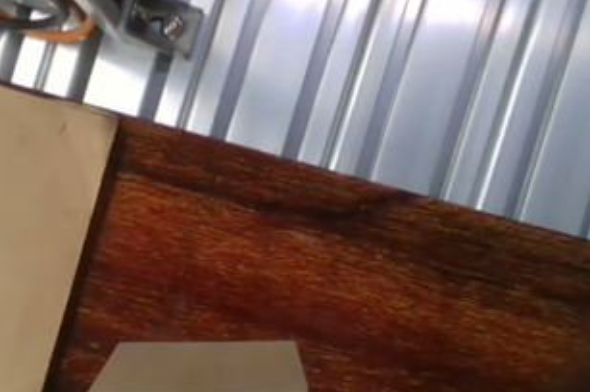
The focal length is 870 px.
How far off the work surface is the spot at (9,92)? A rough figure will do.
It's 0.00 meters up.
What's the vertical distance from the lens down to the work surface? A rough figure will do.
It's 0.46 meters up.
